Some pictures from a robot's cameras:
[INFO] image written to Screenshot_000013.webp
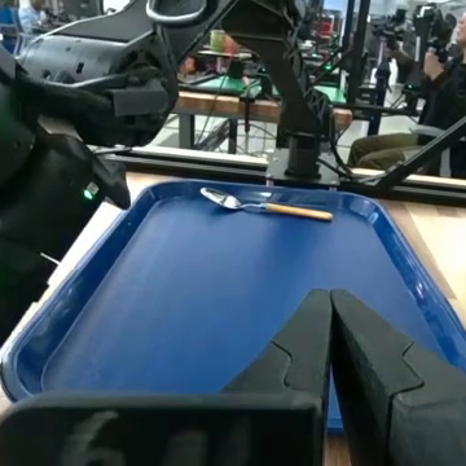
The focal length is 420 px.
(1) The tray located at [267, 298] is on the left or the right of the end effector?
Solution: left
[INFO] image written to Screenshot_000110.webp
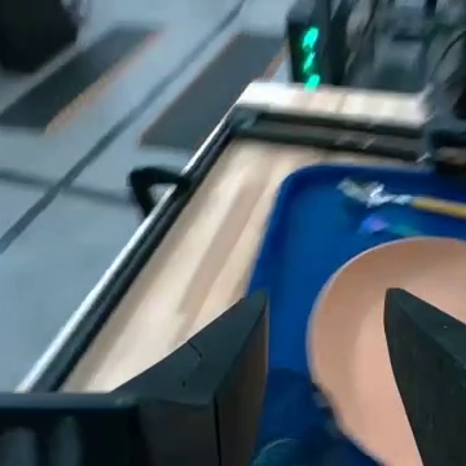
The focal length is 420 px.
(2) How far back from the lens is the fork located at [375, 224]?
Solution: about 53.1 centimeters
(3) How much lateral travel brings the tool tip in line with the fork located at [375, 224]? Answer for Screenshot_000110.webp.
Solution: right: 9.2 centimeters
